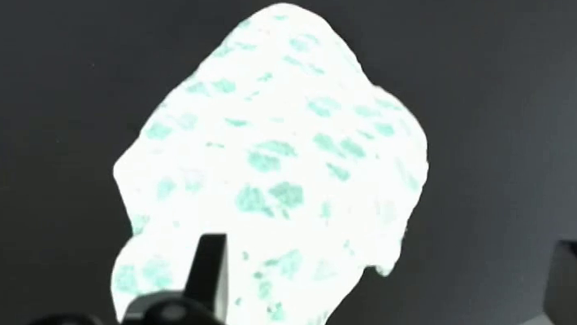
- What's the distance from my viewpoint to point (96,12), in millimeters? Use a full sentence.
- The distance from the camera to point (96,12) is 391 mm.
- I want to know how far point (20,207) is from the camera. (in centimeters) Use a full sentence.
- Point (20,207) sits 46.4 cm from the camera.
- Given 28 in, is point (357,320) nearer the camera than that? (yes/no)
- Yes
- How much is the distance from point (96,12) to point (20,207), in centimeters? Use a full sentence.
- From point (96,12) to point (20,207) it is 17.3 cm.
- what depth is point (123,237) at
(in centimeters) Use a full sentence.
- The distance from the camera to point (123,237) is 47.8 cm.
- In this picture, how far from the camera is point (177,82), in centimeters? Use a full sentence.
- From the viewpoint of this photo, point (177,82) is 41.3 cm away.
